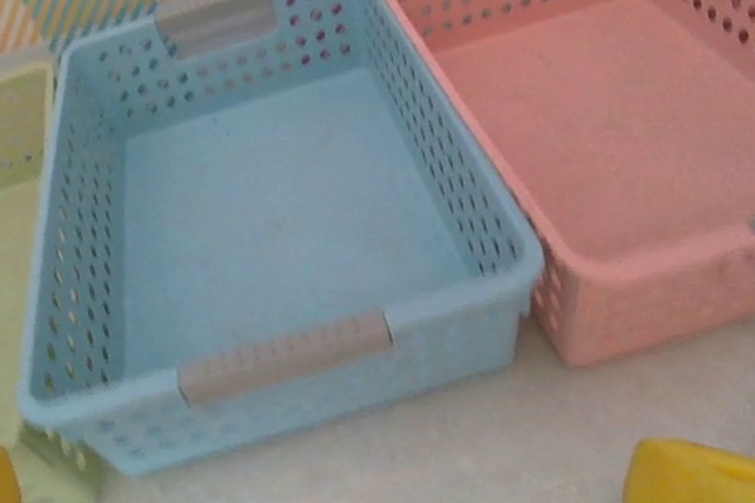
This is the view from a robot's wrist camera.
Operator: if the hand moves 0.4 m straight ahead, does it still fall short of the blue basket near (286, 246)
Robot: no
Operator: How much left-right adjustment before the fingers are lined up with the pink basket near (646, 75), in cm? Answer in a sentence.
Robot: The off-center distance of the pink basket near (646, 75) from the gripper centerline is 21.5 cm to the right.
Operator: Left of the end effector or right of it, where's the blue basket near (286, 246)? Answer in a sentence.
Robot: In this image, the blue basket near (286, 246) sits on the gripper's left.
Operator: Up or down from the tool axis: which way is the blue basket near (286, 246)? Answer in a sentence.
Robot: To aim directly at the blue basket near (286, 246), the end effector must shift, in its own frame, down.
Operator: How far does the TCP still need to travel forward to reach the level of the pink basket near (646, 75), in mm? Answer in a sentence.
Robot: The along-axis distance from the fingertips to the pink basket near (646, 75) works out to 354 mm.
